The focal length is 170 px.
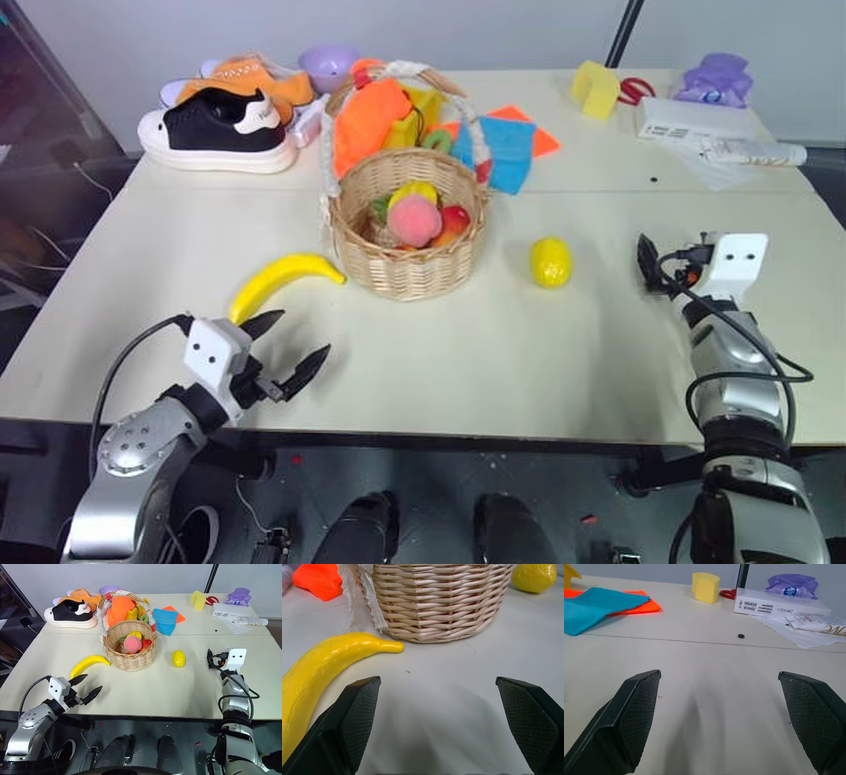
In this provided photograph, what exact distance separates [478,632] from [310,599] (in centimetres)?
34.7

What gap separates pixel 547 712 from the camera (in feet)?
0.205

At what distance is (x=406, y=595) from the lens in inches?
6.86

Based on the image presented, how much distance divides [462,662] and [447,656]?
0.019 meters

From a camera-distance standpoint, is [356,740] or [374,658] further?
[374,658]

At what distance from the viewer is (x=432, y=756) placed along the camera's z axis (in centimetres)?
11.8

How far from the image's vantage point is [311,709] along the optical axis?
0.140m

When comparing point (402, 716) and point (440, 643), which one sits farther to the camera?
point (440, 643)

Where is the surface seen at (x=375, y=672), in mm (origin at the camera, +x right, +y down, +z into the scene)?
(-48, 3, 178)

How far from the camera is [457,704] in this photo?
5.75 inches

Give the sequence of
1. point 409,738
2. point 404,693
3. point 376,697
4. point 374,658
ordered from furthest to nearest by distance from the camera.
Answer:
point 374,658, point 404,693, point 409,738, point 376,697

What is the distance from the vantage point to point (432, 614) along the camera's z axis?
186 mm

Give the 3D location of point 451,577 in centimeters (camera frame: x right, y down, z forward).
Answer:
(2.7, -8.6, 15.9)

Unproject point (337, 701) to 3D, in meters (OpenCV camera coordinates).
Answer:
(-0.034, 0.013, 0.070)

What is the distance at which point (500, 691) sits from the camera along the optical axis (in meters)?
0.101

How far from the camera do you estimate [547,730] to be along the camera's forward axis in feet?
0.200

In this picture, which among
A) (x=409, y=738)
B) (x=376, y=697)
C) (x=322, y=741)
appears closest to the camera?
(x=322, y=741)

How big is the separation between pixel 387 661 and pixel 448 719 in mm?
93

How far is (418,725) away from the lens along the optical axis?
0.442 feet

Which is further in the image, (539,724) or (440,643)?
(440,643)

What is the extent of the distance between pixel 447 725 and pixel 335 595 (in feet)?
1.128

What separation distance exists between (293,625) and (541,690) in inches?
13.33
